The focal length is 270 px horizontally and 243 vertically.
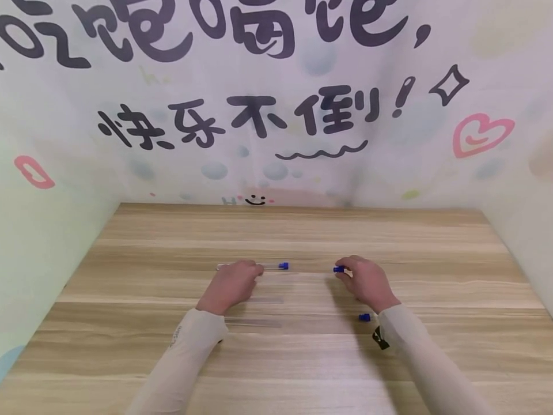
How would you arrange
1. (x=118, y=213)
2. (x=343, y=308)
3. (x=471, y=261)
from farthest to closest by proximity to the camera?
(x=118, y=213) → (x=471, y=261) → (x=343, y=308)

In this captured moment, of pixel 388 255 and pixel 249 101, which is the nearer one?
pixel 249 101

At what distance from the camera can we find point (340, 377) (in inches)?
18.25

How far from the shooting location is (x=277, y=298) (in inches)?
22.76

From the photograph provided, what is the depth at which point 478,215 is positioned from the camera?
28.16 inches

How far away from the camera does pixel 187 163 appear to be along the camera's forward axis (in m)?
0.650

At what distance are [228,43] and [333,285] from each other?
1.739 feet

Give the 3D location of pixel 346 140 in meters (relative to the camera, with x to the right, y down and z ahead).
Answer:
(0.145, -0.151, 0.559)

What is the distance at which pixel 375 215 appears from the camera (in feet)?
2.398

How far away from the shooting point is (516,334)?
0.509 m

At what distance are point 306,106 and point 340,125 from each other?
0.266 feet

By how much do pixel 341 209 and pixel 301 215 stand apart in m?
0.119

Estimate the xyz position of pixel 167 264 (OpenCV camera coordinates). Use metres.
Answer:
(-0.246, 0.143, 0.641)

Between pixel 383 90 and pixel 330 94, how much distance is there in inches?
3.76

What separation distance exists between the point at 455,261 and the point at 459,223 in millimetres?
141

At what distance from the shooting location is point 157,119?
1.762 ft

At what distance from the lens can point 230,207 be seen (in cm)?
77.0

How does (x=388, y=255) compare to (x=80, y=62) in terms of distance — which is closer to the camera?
(x=80, y=62)

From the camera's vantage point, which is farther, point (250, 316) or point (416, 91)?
point (250, 316)

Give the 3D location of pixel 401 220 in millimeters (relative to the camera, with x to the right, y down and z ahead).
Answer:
(336, 39, 715)

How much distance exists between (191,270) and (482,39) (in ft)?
2.358

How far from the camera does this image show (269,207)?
76.1cm

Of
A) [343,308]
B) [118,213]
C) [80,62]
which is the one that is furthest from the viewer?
[118,213]
